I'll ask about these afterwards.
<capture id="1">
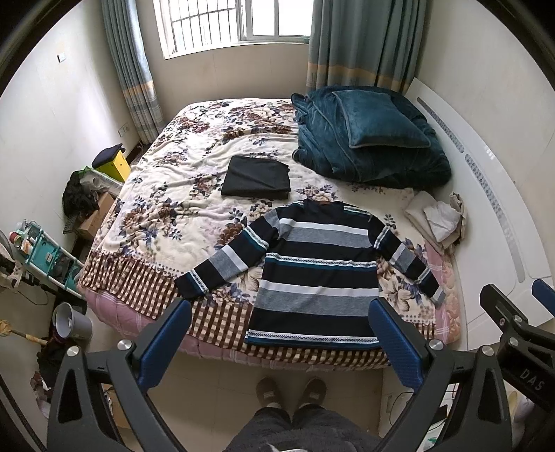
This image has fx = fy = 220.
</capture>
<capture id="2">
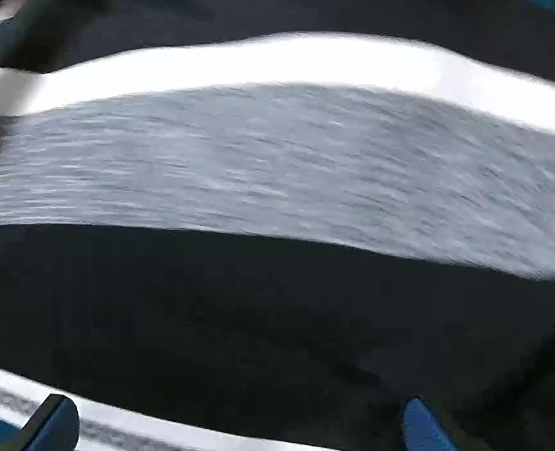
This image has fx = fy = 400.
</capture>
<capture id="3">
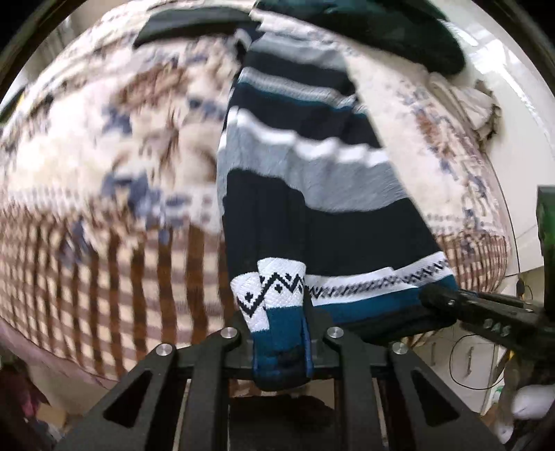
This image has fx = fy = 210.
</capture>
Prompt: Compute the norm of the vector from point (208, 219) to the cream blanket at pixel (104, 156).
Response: 6.9 inches.

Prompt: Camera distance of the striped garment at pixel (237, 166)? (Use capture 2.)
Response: 7.0 inches.

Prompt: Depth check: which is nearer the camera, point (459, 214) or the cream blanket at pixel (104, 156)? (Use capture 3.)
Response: The cream blanket at pixel (104, 156).

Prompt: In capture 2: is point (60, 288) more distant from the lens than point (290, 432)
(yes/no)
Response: Yes.

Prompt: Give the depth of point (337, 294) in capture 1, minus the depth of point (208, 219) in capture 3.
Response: 20.5 inches.

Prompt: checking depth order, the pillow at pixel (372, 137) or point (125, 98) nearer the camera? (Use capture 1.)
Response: The pillow at pixel (372, 137).

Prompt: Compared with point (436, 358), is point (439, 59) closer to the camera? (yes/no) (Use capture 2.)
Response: No.

